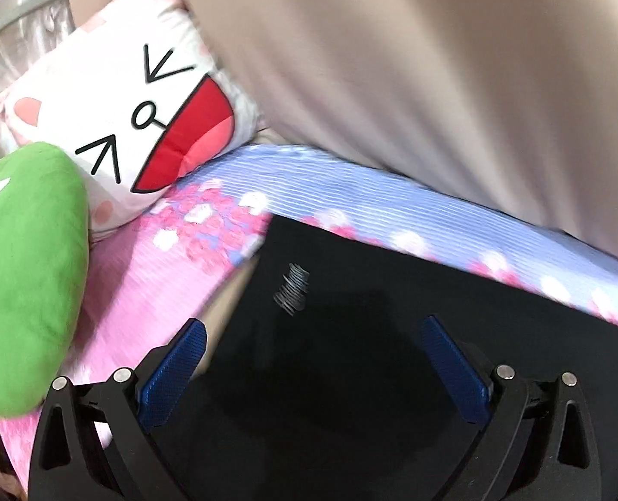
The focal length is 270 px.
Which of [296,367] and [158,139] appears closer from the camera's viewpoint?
[296,367]

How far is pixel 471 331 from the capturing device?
181mm

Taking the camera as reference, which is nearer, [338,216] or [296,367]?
[296,367]

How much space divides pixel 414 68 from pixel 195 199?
29.3cm

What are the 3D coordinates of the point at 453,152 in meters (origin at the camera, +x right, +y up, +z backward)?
(0.142, 0.095, -0.218)

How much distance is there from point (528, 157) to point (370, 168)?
199mm

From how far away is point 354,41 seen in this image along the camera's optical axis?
170 millimetres

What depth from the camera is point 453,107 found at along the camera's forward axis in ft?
0.579

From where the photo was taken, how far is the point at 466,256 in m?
0.229

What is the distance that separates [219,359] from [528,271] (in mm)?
306

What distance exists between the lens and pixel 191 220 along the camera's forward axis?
11.54 inches

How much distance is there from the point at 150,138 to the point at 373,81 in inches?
9.96

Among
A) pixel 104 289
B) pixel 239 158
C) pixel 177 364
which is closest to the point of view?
pixel 177 364

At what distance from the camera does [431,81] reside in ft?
0.549

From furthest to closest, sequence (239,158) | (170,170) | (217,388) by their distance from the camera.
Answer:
(239,158) → (170,170) → (217,388)

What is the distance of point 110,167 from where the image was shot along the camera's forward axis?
0.768 feet

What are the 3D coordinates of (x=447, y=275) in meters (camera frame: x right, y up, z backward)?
(0.126, -0.024, -0.218)

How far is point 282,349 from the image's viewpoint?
0.625 feet

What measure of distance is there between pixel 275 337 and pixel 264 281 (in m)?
0.054

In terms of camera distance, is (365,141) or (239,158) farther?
(239,158)

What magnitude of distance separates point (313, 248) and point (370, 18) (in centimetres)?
21.4

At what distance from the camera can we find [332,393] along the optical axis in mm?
166

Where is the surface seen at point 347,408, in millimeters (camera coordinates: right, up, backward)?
(26, -110, -158)
